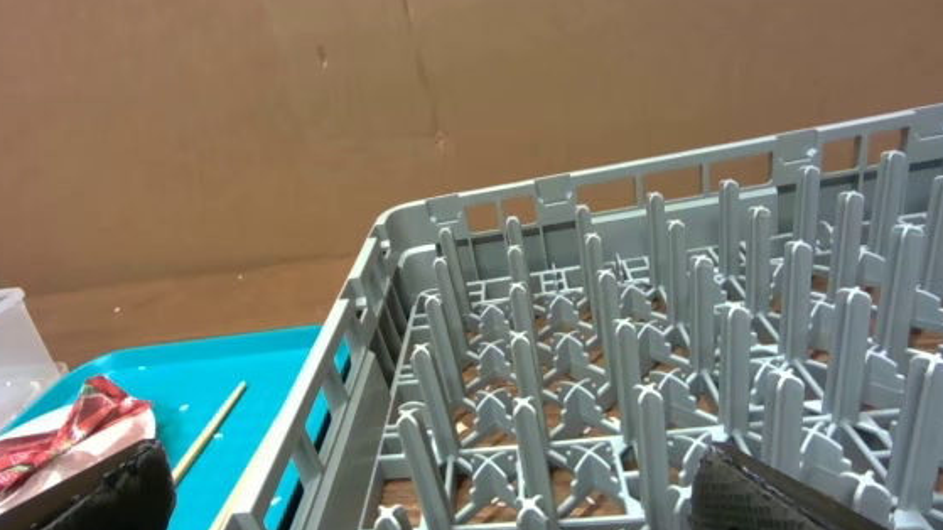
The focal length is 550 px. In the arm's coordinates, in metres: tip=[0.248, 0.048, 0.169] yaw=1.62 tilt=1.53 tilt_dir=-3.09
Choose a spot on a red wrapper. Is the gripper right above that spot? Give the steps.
Red wrapper: at (2, 463)
Going straight down, the gripper lands: below the picture
Error right in the picture ≈ -0.284 m
Error up in the picture ≈ 0.162 m
Picture right, in the arm's axes = (cos(yaw), sin(yaw)) = (cos(1.62), sin(1.62)) = (-0.049, 0.999)
Picture up, in the arm's axes = (-sin(yaw), cos(yaw)) = (-0.999, -0.049)
Move = error right * picture right + error up * picture up = -0.284 * (-0.049, 0.999) + 0.162 * (-0.999, -0.049) = (-0.148, -0.292) m
New position = tip + move = (0.248, 0.048) + (-0.148, -0.292) = (0.100, -0.244) m
Distance to move = sqrt((-0.148)^2 + (-0.292)^2) = 0.327 m
Lined up (within 0.02 m)? 0.327 >= 0.02, so no
